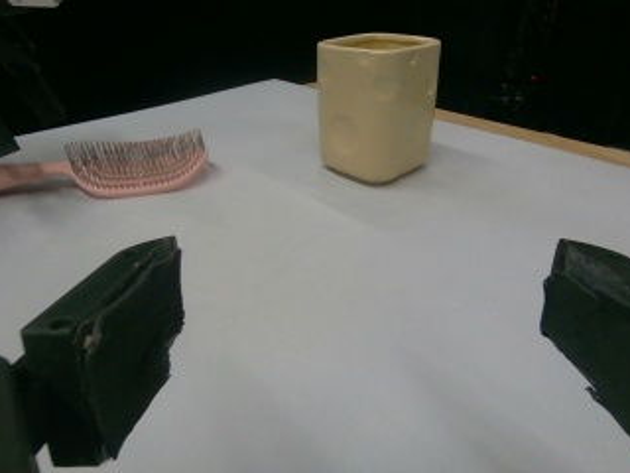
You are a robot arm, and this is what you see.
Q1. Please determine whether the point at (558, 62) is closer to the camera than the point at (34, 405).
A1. Nope.

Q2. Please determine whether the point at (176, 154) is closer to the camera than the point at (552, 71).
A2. Yep.

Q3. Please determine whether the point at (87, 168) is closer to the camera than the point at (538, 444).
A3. Nope.

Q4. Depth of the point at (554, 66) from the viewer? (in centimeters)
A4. 155.5 cm.

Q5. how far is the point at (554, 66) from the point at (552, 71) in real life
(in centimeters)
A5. 2.1 cm.

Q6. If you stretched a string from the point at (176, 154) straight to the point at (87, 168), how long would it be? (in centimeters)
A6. 7.7 cm.

